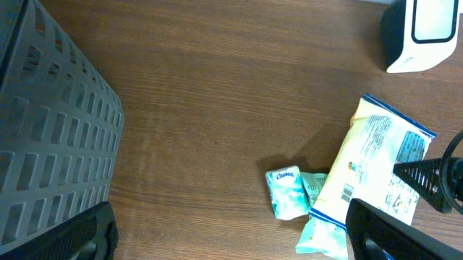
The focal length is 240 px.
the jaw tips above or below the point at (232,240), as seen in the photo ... above
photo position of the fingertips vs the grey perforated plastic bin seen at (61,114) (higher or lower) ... lower
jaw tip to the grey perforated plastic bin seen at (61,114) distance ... 19.4 cm
